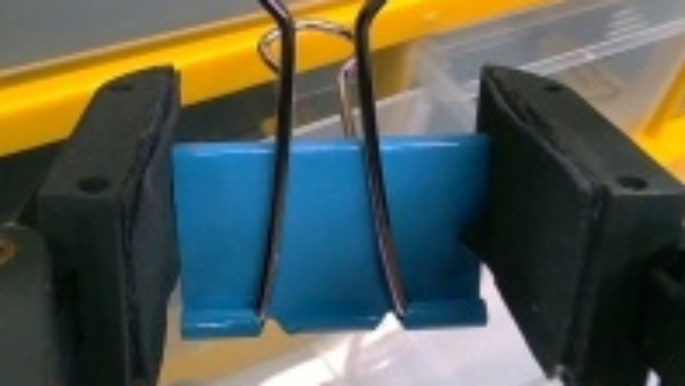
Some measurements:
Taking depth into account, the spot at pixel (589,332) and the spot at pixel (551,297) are 0.006 m apart.
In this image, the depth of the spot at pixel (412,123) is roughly 0.174 m.
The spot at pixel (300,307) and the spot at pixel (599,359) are 0.038 m apart.
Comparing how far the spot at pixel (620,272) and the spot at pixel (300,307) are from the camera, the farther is the spot at pixel (300,307).
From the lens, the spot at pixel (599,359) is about 0.086 m away.
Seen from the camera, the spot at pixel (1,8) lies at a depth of 0.123 m.
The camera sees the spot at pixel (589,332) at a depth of 0.084 m.
